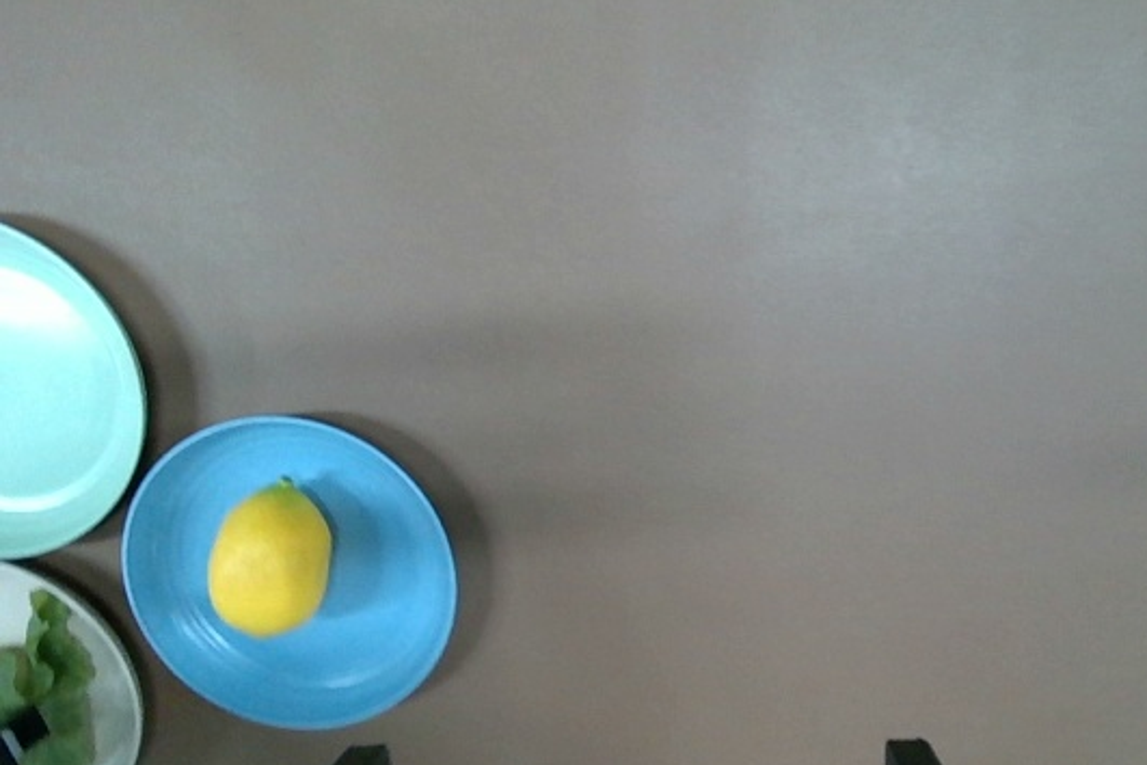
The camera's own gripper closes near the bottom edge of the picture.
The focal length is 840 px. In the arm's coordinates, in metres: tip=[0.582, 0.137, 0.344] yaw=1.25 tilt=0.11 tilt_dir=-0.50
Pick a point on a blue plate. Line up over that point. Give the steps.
Blue plate: pixel (376, 638)
Spot straight below the gripper: (683, 422)
Error right in the image ≈ -0.192 m
Error up in the image ≈ -0.133 m
Image right, in the arm's axes = (cos(yaw), sin(yaw)) = (cos(1.25), sin(1.25)) = (0.315, 0.949)
Image up, in the arm's axes = (-sin(yaw), cos(yaw)) = (-0.949, 0.315)
Move = error right · image right + error up · image up = -0.192 · (0.315, 0.949) + (-0.133) · (-0.949, 0.315) = (0.066, -0.224) m
New position = tip + move = (0.582, 0.137) + (0.066, -0.224) = (0.648, -0.087) m
Length of the move = √(0.066² + (-0.224)²) = 0.234 m
Lined up before moving (within 0.02 m)? 0.234 ≥ 0.02, so no
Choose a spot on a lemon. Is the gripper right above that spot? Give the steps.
Lemon: pixel (271, 552)
Spot straight below the gripper: (683, 422)
Error right in the image ≈ -0.223 m
Error up in the image ≈ -0.058 m
Image right, in the arm's axes = (cos(yaw), sin(yaw)) = (cos(1.25), sin(1.25)) = (0.315, 0.949)
Image up, in the arm's axes = (-sin(yaw), cos(yaw)) = (-0.949, 0.315)
Move = error right · image right + error up · image up = -0.223 · (0.315, 0.949) + (-0.058) · (-0.949, 0.315) = (-0.015, -0.230) m
New position = tip + move = (0.582, 0.137) + (-0.015, -0.230) = (0.567, -0.093) m
Length of the move = √((-0.015)² + (-0.230)²) = 0.230 m
Lined up (within 0.02 m)? 0.230 ≥ 0.02, so no
